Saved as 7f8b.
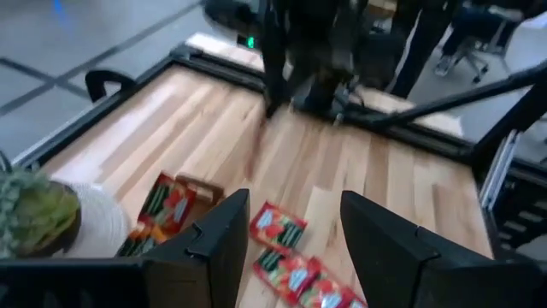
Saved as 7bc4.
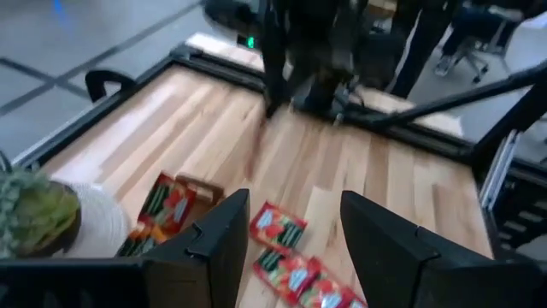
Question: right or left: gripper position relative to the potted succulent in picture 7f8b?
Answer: right

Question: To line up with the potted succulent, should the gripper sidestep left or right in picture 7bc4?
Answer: left

